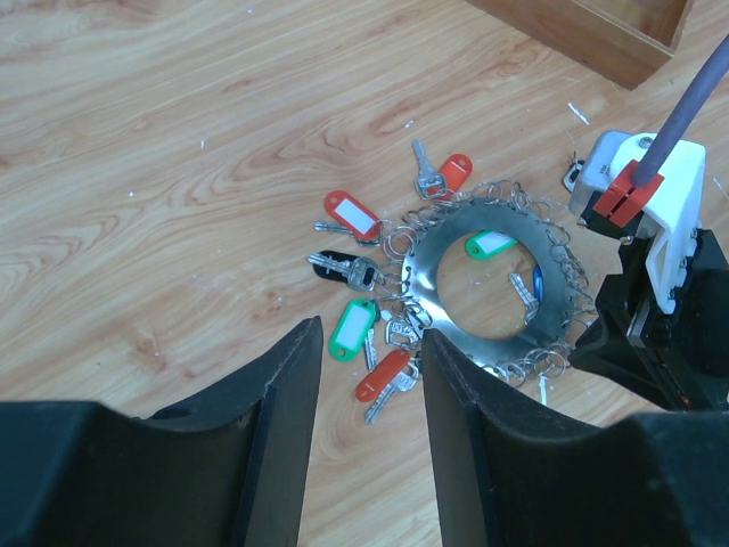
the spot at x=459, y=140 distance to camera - 0.372 m
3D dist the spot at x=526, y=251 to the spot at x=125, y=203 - 0.311 m
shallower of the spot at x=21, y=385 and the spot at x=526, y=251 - the spot at x=21, y=385
